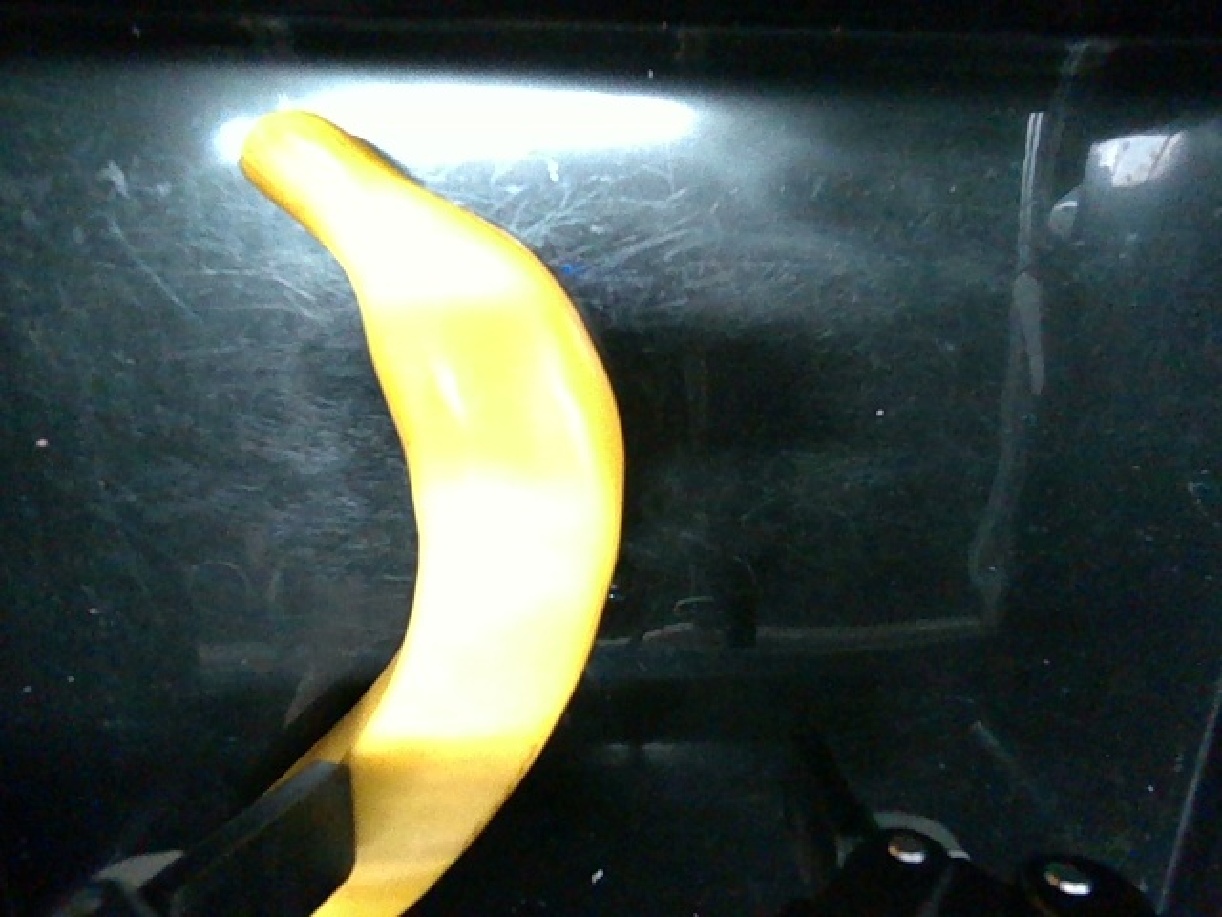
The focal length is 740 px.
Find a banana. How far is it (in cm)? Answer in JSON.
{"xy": [487, 554], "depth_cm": 13.1}
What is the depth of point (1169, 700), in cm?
17.8
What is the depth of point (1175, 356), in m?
0.153
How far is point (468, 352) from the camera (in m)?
0.123
